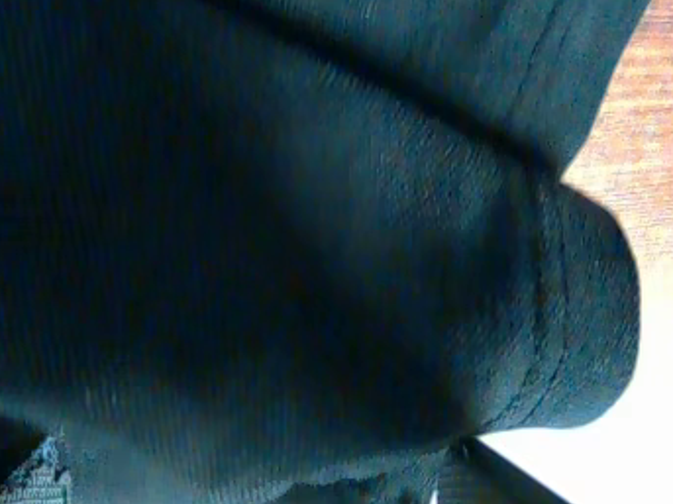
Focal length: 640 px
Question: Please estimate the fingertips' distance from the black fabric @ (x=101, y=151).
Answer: Around 52 mm

